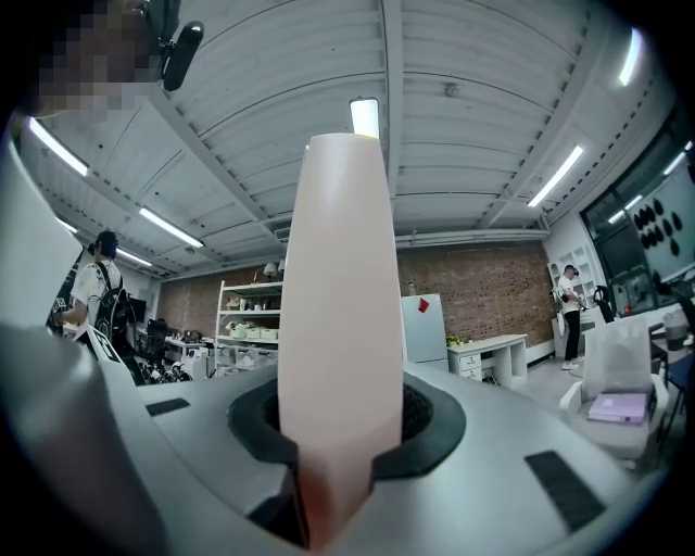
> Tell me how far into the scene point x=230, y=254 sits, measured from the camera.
approximately 362.3 cm
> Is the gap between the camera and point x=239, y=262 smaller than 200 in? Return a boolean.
true
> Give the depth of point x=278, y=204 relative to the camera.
approximately 231.8 cm
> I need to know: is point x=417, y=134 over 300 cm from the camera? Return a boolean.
false
